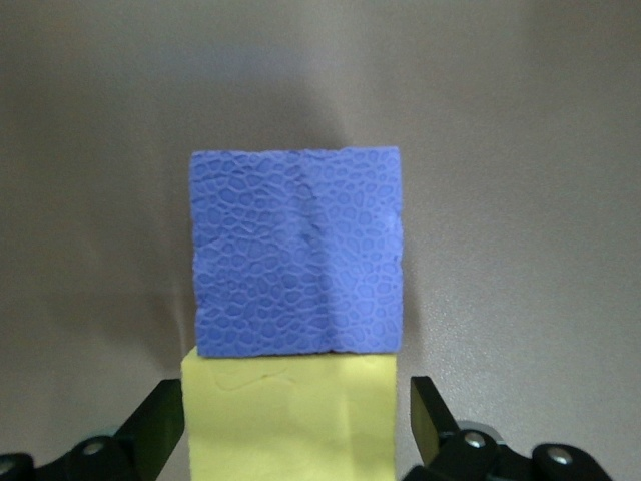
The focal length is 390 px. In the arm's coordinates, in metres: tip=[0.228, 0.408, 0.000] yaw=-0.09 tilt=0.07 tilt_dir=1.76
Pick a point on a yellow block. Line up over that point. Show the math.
Yellow block: pixel (281, 418)
Going straight down, the gripper lands at: (297, 383)
Gap right in the picture ≈ -0.001 m
Gap up in the picture ≈ 0.010 m, ignoring height (the point only appears below the landing spot because of the viewpoint)
Picture right, in the arm's axes = (cos(yaw), sin(yaw)) = (cos(-0.09), sin(-0.09)) = (0.996, -0.090)
Picture up, in the arm's axes = (-sin(yaw), cos(yaw)) = (0.090, 0.996)
Move = gap right * picture right + gap up * picture up = -0.001 * (0.996, -0.090) + 0.010 * (0.090, 0.996) = (0.000, 0.010) m
New position = tip + move = (0.228, 0.408) + (0.000, 0.010) = (0.228, 0.418) m
Length of the move = sqrt(0.000^2 + 0.010^2) = 0.010 m
Lined up to begin with (within 0.02 m)? 0.010 < 0.02, so yes
